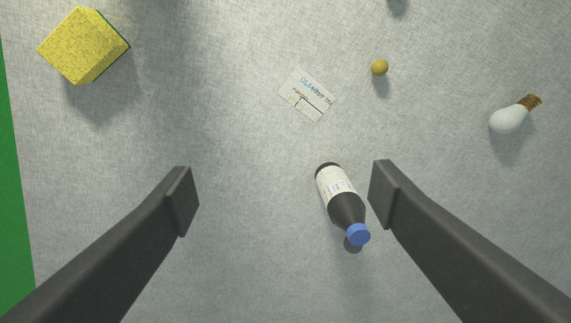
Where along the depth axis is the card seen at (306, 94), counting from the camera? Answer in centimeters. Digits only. 39.4
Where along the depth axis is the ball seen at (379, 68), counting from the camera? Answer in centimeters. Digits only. 36.2
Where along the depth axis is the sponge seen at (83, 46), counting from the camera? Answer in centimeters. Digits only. 30.2
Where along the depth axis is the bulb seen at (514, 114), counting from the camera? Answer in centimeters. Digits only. 40.4
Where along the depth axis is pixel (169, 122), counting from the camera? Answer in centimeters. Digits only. 39.6
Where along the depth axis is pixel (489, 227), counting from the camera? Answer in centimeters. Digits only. 58.4
